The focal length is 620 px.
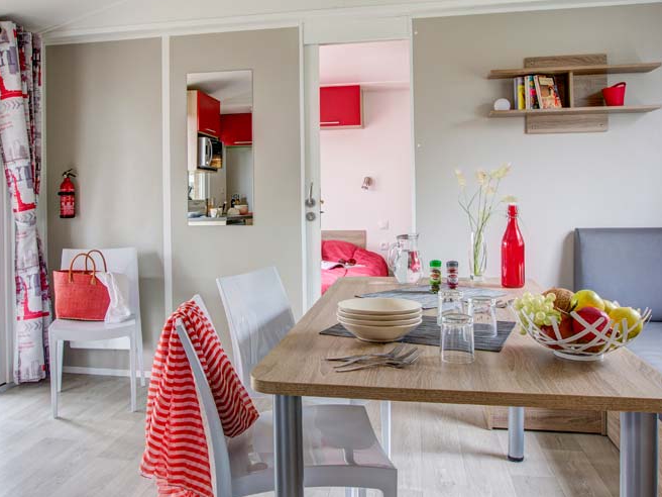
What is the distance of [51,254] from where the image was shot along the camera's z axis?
4.05 metres

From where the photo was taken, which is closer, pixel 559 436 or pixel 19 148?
pixel 559 436

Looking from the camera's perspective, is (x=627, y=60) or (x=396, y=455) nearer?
(x=396, y=455)

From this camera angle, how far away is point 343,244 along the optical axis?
18.6ft

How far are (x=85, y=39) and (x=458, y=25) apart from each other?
233 cm

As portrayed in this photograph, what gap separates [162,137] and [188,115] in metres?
0.21

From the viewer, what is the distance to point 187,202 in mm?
3894

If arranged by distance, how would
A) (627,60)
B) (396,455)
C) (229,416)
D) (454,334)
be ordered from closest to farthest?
(454,334) < (229,416) < (396,455) < (627,60)

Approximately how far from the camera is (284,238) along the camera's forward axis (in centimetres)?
382

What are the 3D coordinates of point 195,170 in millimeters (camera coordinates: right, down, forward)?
(-858, -491, 3881)

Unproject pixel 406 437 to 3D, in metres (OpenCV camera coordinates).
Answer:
(0.36, 0.91, 3.02)

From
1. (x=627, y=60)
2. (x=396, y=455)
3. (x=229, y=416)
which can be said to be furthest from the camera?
(x=627, y=60)

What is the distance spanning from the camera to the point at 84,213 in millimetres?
3997

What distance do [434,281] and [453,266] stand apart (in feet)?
0.33

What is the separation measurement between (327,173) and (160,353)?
4.81 meters

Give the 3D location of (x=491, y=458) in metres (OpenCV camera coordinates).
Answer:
(0.69, 0.91, 2.75)

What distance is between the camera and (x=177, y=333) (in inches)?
57.1

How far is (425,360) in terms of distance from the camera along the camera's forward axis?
139 cm

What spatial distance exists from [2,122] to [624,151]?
139 inches

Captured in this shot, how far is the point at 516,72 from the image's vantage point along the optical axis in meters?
3.45

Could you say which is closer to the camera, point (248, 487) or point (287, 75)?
point (248, 487)

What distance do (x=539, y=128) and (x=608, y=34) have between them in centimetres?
60

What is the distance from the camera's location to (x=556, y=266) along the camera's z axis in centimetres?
362
